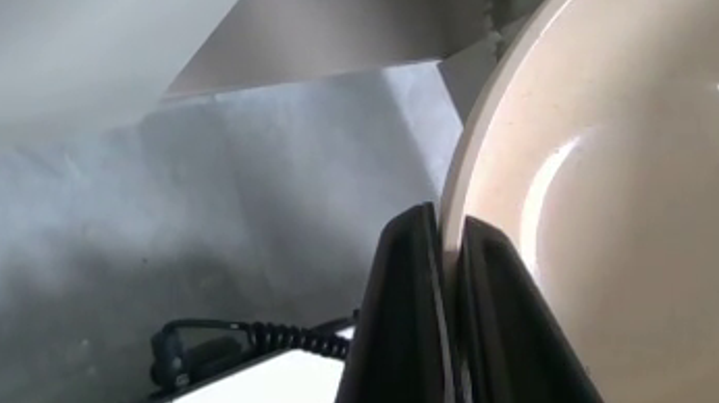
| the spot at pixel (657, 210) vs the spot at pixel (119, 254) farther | spot at pixel (119, 254) |
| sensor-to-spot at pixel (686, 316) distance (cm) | 17 |
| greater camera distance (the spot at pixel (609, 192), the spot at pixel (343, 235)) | spot at pixel (343, 235) |
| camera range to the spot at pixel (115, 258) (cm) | 74 |
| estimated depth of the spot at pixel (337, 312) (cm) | 86 |
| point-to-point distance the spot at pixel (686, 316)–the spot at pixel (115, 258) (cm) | 67 |
